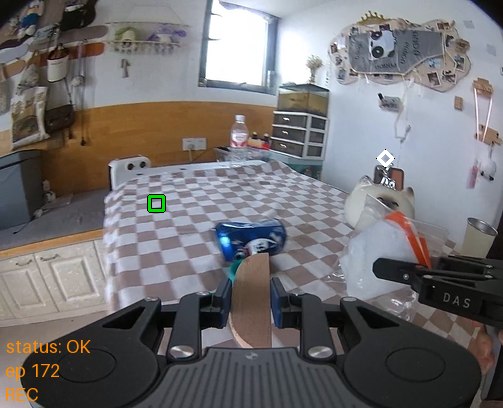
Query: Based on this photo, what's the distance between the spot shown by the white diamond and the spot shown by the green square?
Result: 1.152 m
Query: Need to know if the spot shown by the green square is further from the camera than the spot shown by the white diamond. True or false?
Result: false
